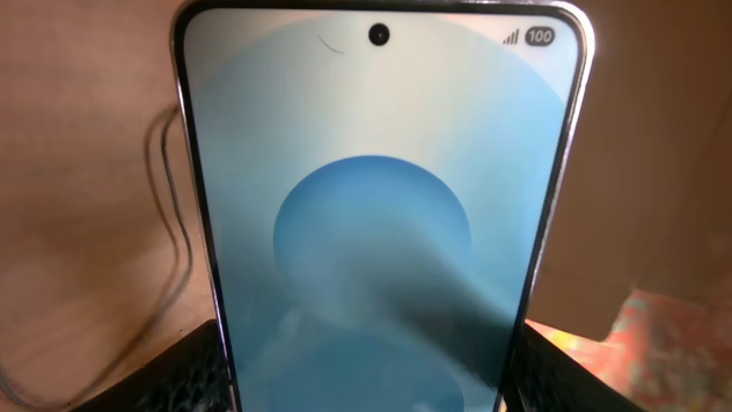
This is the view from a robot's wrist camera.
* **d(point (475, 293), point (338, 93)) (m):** 0.051
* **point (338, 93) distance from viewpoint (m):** 0.066
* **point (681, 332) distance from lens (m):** 2.110
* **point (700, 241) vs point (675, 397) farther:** point (675, 397)
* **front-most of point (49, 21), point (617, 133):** point (49, 21)
